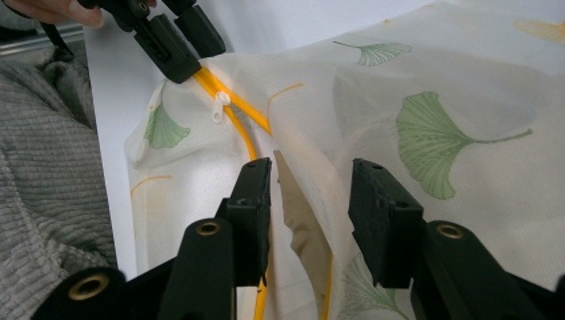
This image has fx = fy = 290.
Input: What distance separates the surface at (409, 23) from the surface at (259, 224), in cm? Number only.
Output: 30.0
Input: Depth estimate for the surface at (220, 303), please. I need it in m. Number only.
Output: 0.048
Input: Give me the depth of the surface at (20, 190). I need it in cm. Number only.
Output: 21.3
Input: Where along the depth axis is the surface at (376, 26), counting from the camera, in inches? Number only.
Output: 11.5
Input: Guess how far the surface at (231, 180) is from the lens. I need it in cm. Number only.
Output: 21.7
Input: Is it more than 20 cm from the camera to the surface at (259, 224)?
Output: No
